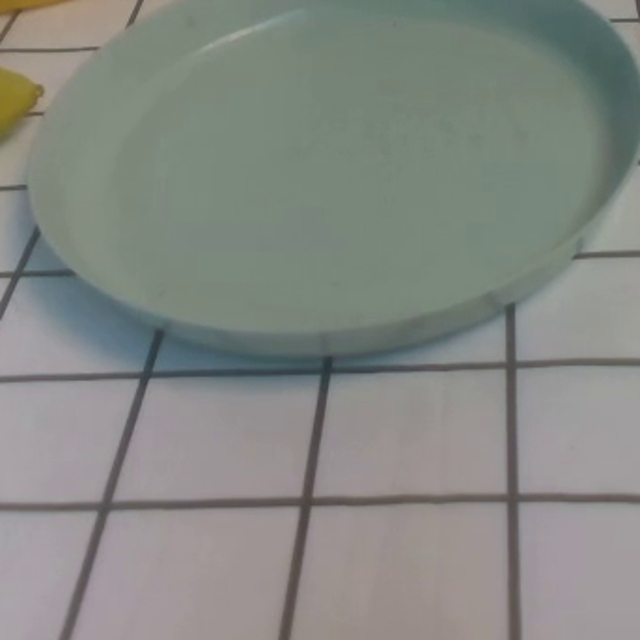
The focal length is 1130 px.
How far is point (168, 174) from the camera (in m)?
0.369
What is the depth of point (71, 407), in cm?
30.1
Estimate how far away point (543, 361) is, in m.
0.297
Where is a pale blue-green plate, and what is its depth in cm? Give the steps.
Location: (347, 153)
Opposite edges: (32, 155), (635, 155)
Size in pixels = 635 − 32 = 603 px
Real size ≈ 18.6 cm
Depth = focal length × real size ÷ size in pixels = 1130 × 18.6 ÷ 603 = 34.9 cm
